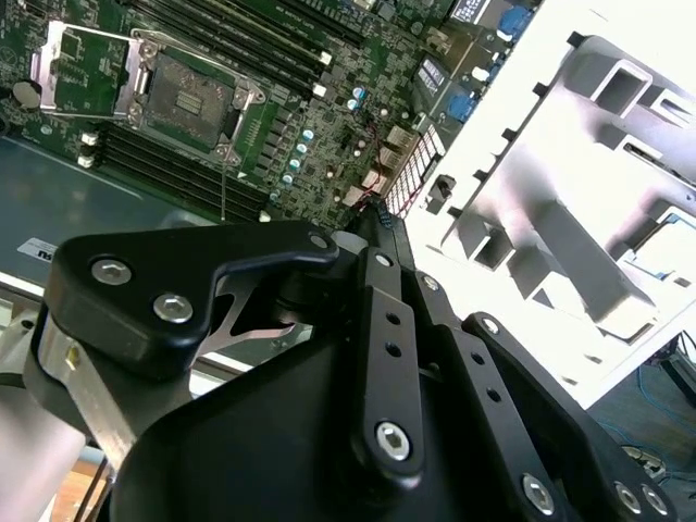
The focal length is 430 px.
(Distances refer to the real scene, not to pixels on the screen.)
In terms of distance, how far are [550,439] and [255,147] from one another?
30.5 cm

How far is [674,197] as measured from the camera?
368 mm

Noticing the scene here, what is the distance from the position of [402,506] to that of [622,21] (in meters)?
0.367

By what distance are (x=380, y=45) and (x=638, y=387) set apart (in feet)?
6.142

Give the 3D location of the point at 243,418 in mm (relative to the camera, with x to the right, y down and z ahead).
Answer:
(-16, 25, 66)

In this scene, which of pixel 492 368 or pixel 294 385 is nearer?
pixel 294 385

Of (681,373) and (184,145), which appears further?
(681,373)

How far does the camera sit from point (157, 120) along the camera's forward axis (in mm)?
333

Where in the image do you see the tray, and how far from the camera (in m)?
(580, 214), 0.381 m

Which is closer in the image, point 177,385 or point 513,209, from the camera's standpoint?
point 177,385

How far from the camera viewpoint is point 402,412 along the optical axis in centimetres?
7.2

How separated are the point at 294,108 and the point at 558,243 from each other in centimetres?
23.7

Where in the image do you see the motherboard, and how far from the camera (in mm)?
[327, 121], 331 mm

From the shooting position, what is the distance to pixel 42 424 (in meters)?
0.382

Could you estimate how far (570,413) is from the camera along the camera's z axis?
0.095 metres

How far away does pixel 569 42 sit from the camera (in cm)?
31.4

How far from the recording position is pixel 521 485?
6.8 centimetres

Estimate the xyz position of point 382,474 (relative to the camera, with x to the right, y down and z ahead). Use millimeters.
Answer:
(5, 31, 60)

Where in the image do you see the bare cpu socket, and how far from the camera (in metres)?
(186,98), 0.324 metres

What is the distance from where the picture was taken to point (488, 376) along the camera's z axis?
0.093 metres
